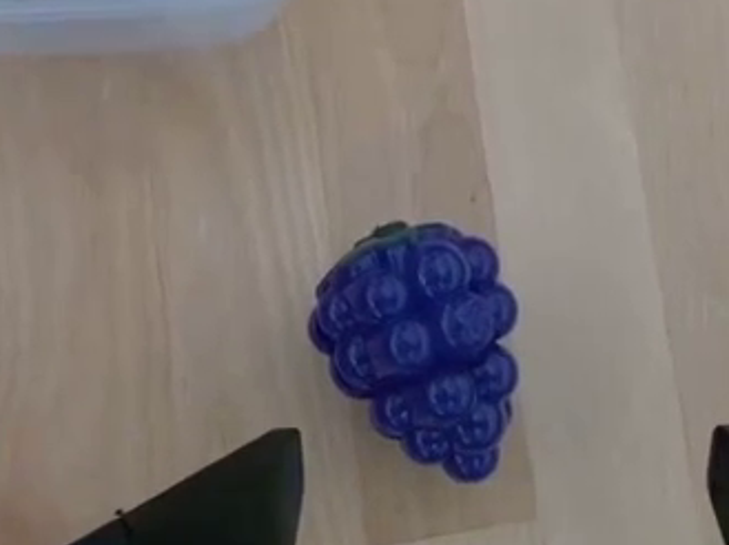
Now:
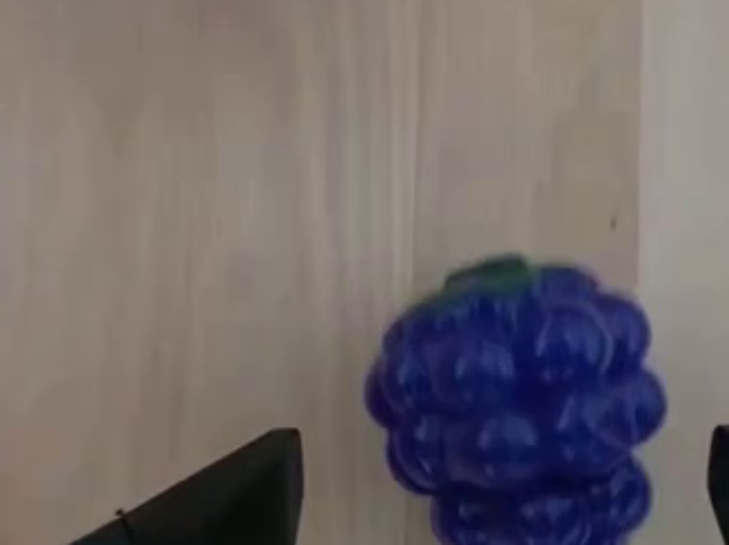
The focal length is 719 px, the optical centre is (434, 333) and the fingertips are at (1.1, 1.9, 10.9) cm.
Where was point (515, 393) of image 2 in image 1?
[409, 307]
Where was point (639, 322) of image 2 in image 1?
[490, 254]
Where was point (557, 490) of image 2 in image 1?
[449, 371]
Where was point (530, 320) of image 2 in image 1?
[412, 258]
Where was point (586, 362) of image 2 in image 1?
[452, 279]
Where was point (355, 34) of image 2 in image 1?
[262, 87]
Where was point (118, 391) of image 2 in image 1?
[119, 384]
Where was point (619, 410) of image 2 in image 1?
[482, 311]
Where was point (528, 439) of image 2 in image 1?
[423, 337]
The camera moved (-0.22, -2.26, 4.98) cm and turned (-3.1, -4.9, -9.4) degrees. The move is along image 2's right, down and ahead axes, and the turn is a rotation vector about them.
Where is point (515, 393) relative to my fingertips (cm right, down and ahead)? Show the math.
Same point in image 1: (409, 307)
Lens distortion: small
With the camera's turn undone = (409, 307) rotated by (3.1, 4.9, 9.4) degrees = (478, 269)
Shift in y = 269 - 393 = -124 px
Pixels from centre = 269 - 333 = -64 px
Depth = (focal length * move down - pixels from centre * move ahead) / shift = (719 * (-2.26) - (-64) * 4.98) / (-124) = (-1624.94 - (-318.72)) / (-124) = -1306.22 / (-124) = 10.5 cm
Right of the camera = (x - centre x) * depth / focal length = (515 - 434) * 10.5 / 719 = 1.2 cm
Down from the camera = (y - centre y) * depth / focal length = (393 - 333) * 10.5 / 719 = 0.9 cm
Offset = (right, down, depth) - fingertips = (1.2, 0.9, 10.5) - (1.1, 1.9, 10.9) = (0.1, -1.0, -0.4) cm
If I closed now, would that point be between the fingertips? maybe
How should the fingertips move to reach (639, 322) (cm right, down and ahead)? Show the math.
Same point in image 1: (490, 254)
Lens distortion: small
With the camera's turn undone = (490, 254) rotated by (3.1, 4.9, 9.4) degrees = (568, 229)
Shift in y = 229 - 322 = -93 px
Pixels from centre = 229 - 333 = -104 px
Depth = (focal length * move down - pixels from centre * move ahead) / shift = (719 * (-2.26) - (-104) * 4.98) / (-93) = (-1624.94 - (-517.92)) / (-93) = -1107.02 / (-93) = 11.9 cm
Right of the camera = (x - centre x) * depth / focal length = (639 - 434) * 11.9 / 719 = 3.4 cm
Down from the camera = (y - centre y) * depth / focal length = (322 - 333) * 11.9 / 719 = -0.2 cm
Offset = (right, down, depth) - fingertips = (3.4, -0.2, 11.9) - (1.1, 1.9, 10.9) = (2.3, -2.1, 1.0) cm
If I closed now, would that point be between the fingertips? no
